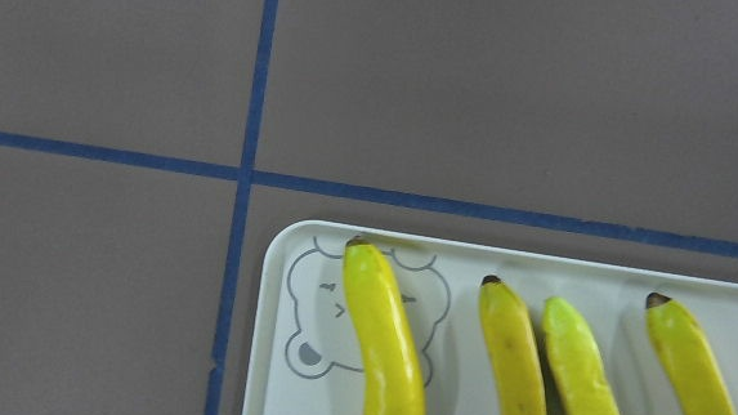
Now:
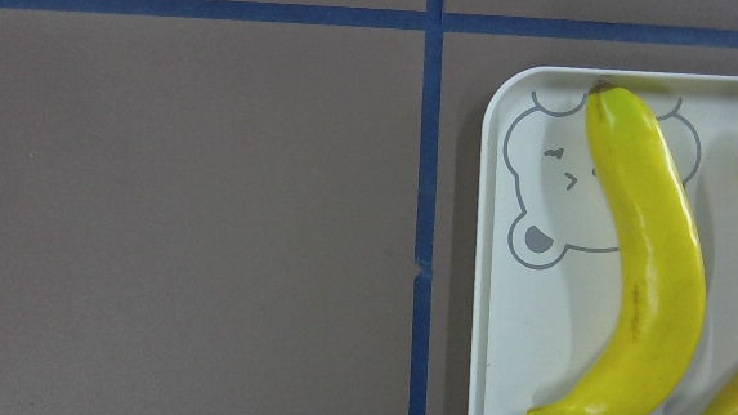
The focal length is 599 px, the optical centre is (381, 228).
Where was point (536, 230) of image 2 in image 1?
[308, 346]
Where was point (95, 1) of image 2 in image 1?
[10, 140]
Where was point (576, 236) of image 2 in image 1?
[340, 356]
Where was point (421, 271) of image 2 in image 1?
[216, 366]
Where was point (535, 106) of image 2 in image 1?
[315, 248]
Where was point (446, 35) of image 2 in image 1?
[253, 186]
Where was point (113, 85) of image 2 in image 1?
[13, 200]
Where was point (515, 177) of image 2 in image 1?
[295, 301]
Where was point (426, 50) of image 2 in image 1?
[237, 197]
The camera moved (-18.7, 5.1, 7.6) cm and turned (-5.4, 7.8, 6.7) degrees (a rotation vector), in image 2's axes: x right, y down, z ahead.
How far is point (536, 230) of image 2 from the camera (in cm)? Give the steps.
In image 1: (308, 346)
Lens distortion: small
With the camera's turn undone = (308, 346) rotated by (5.4, -7.8, -6.7) degrees = (236, 303)
Shift in x = 236 - 536 = -300 px
Pixels from centre = 236 - 381 = -145 px
Depth = (focal length · move right - pixels from centre · move ahead) / shift = (599 · (-18.7) - (-145) · 7.6) / (-300) = (-11201.3 - (-1102)) / (-300) = -10099.3 / (-300) = 33.7 cm
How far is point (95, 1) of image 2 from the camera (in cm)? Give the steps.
In image 1: (10, 140)
Lens distortion: small
With the camera's turn undone = (10, 140) rotated by (5.4, -7.8, -6.7) degrees = (-134, 124)
Shift in x = -134 - 95 = -229 px
Pixels from centre = -134 - 381 = -515 px
Depth = (focal length · move right - pixels from centre · move ahead) / shift = (599 · (-18.7) - (-515) · 7.6) / (-229) = (-11201.3 - (-3914)) / (-229) = -7287.3 / (-229) = 31.8 cm
